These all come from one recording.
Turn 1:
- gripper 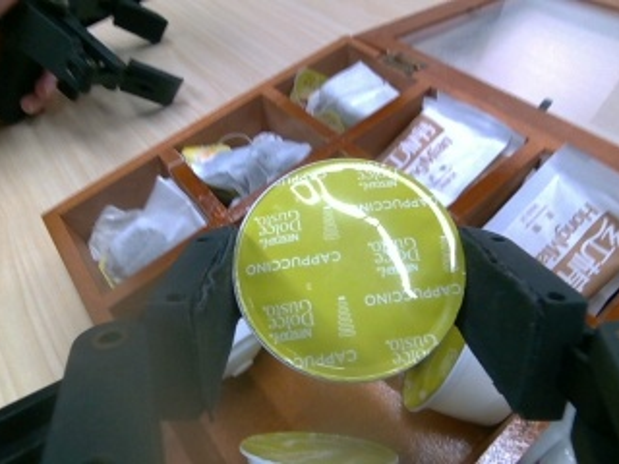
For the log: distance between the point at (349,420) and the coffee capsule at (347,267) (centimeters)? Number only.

11.1

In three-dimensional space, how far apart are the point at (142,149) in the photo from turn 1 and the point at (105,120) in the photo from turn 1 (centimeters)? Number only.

5.3

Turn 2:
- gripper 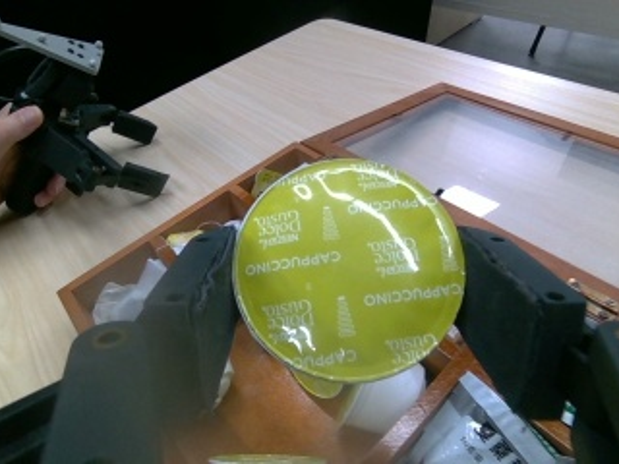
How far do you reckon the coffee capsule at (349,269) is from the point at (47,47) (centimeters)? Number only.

33.9

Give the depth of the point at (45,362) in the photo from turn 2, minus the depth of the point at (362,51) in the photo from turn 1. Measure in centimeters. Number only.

3.9

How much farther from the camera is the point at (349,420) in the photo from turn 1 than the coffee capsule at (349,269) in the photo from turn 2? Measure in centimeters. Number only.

8.6

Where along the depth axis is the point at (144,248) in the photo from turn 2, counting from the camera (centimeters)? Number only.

27.1

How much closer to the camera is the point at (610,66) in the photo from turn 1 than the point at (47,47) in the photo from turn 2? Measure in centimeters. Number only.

4.4

